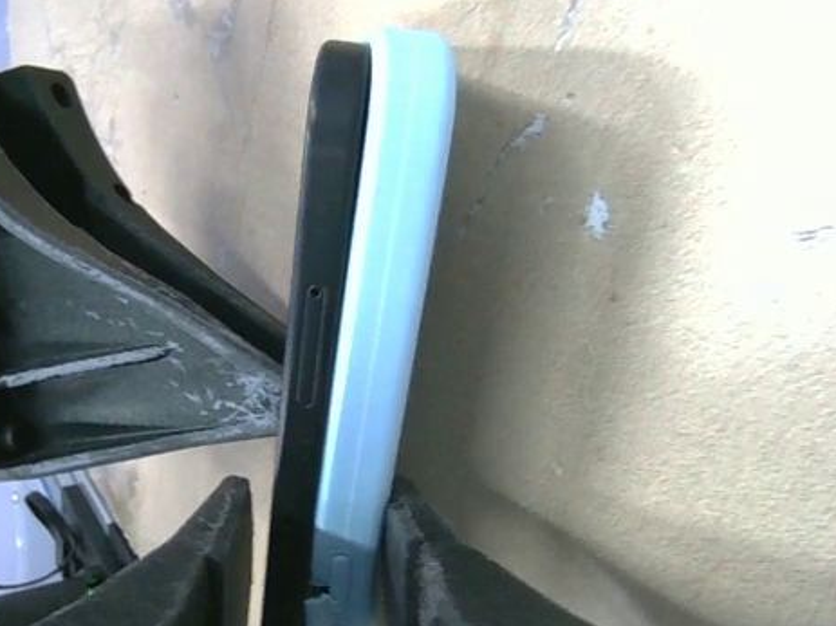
The approach-axis offset between the TCP and the light blue phone case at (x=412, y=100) is 2.0 centimetres.
The light blue phone case is positioned to the gripper's right.
The black phone at (x=343, y=65) has a depth from the camera of 11.3 centimetres.
